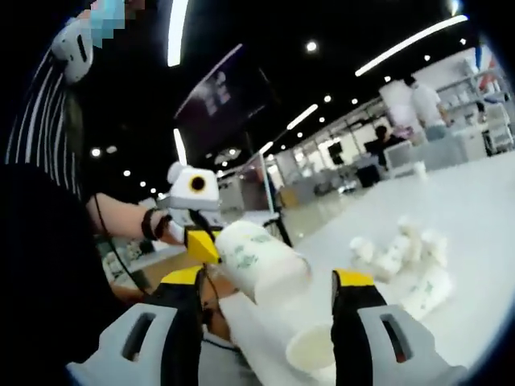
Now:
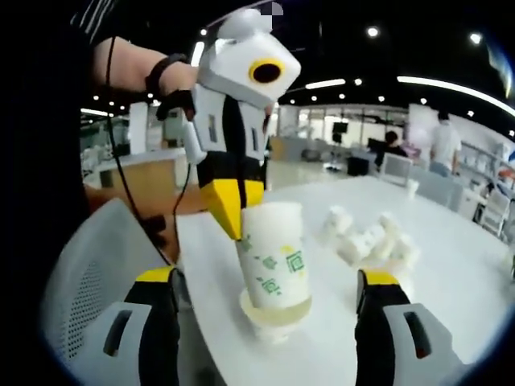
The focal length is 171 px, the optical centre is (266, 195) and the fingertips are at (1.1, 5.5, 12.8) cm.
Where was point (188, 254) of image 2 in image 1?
[237, 328]
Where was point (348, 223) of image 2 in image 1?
[370, 249]
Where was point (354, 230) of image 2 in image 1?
[379, 251]
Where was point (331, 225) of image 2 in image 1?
[357, 258]
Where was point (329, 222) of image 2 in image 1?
[354, 257]
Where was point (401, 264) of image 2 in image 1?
[433, 262]
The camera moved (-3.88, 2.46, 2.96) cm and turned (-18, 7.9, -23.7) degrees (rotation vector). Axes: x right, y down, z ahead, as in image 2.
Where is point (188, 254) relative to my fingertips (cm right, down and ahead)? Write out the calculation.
In image 1: (237, 328)
Lens distortion: too large to triangulate
Depth by eye ≈ 30.1 cm
Right of the camera ≈ -15.5 cm
Down from the camera ≈ 11.7 cm
Offset = (right, down, depth) - fingertips = (-15.5, 11.7, 30.1) - (1.1, 5.5, 12.8) = (-16.6, 6.2, 17.3) cm
Is that point where the fingertips would close? no
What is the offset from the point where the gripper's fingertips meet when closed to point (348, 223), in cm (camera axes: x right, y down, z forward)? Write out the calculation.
In image 1: (370, 249)
Lens distortion: too large to triangulate
Depth by eye ≈ 31.6 cm
Right of the camera ≈ 16.4 cm
Down from the camera ≈ 5.6 cm
Offset = (right, down, depth) - fingertips = (16.4, 5.6, 31.6) - (1.1, 5.5, 12.8) = (15.3, 0.1, 18.8) cm
Is that point where the fingertips would close? no
